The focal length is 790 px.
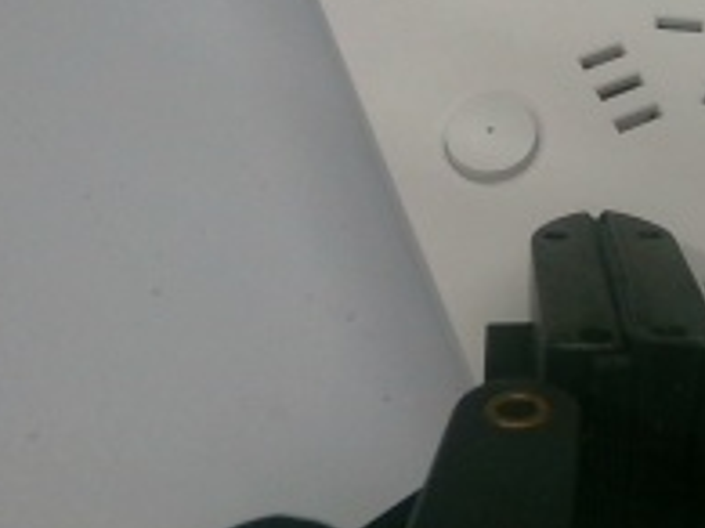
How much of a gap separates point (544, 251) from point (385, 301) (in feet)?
0.209

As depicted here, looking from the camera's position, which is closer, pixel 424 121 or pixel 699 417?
pixel 699 417

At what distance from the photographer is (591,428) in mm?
72

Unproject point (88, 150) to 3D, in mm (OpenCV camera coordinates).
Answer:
(-53, -24, 173)

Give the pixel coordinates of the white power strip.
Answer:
[648,128]

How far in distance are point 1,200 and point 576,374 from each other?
0.451 feet

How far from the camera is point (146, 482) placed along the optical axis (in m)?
0.145

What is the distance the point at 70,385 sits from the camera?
15.5 centimetres

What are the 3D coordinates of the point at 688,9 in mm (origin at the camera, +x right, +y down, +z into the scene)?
(54, -42, 119)

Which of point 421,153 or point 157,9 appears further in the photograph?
point 157,9

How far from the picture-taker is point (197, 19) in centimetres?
18.1

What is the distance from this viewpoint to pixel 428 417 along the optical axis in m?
0.137

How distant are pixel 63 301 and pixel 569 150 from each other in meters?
0.101

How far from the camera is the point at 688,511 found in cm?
7.3

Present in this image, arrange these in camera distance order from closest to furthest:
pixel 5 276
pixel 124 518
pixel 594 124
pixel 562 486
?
1. pixel 562 486
2. pixel 594 124
3. pixel 124 518
4. pixel 5 276

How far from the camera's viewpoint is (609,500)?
74mm

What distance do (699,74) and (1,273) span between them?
0.440ft

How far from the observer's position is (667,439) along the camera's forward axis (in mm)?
71
